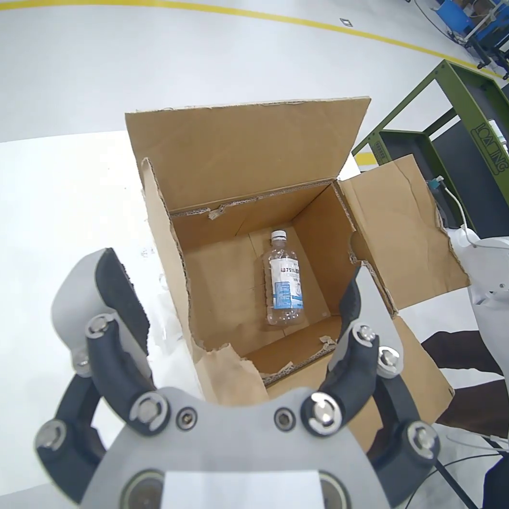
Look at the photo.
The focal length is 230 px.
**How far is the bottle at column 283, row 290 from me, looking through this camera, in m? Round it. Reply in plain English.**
In this image, the depth of the bottle at column 283, row 290 is roughly 0.38 m.

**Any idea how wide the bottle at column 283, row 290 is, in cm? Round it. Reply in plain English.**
The width of the bottle at column 283, row 290 is 6 cm.

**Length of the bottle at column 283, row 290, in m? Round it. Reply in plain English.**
Based on the photo, the length of the bottle at column 283, row 290 is estimated at 0.17 m.

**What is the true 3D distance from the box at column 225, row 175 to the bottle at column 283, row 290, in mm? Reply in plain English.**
The distance of the box at column 225, row 175 from the bottle at column 283, row 290 is about 207 mm.

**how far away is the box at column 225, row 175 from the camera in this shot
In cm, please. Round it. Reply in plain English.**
The camera sees the box at column 225, row 175 at a depth of 28 cm.

